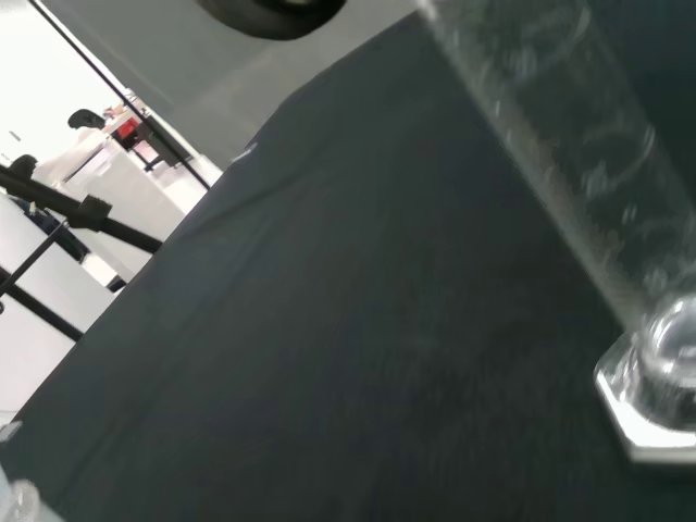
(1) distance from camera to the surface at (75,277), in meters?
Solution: 2.733 m
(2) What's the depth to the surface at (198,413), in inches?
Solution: 14.3 in
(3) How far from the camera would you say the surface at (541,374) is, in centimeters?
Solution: 21.7 cm
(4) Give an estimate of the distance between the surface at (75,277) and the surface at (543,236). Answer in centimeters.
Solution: 273.9 cm
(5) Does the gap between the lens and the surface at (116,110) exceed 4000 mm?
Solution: yes
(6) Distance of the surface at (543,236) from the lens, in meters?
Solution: 0.274 m
